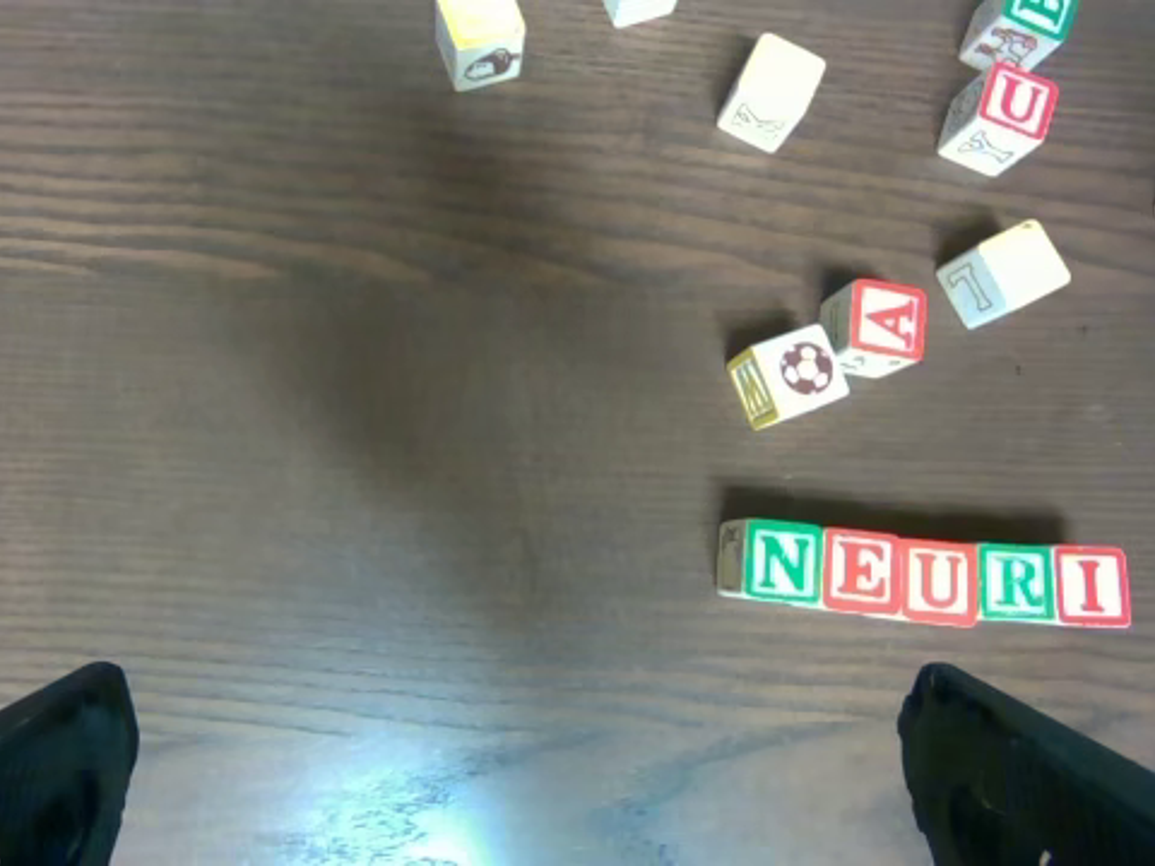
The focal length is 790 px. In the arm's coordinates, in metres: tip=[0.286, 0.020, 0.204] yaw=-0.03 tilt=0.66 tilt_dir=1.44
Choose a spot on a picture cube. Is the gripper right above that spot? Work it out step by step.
Picture cube: pixel (788, 378)
Going straight down, the gripper lands at: (461, 627)
Error right in the image ≈ 0.120 m
Error up in the image ≈ 0.095 m
Image right, in the arm's axes = (cos(yaw), sin(yaw)) = (cos(-0.03), sin(-0.03)) = (1.000, -0.030)
Image up, in the arm's axes = (-sin(yaw), cos(yaw)) = (0.030, 1.000)
Move = error right × image right + error up × image up = 0.120 × (1.000, -0.030) + 0.095 × (0.030, 1.000) = (0.123, 0.091) m
Target = tip + move = (0.286, 0.020) + (0.123, 0.091) = (0.409, 0.111) m
Length of the move = √(0.123² + 0.091²) = 0.153 m
Lined up (within 0.02 m)? 0.153 ≥ 0.02, so no
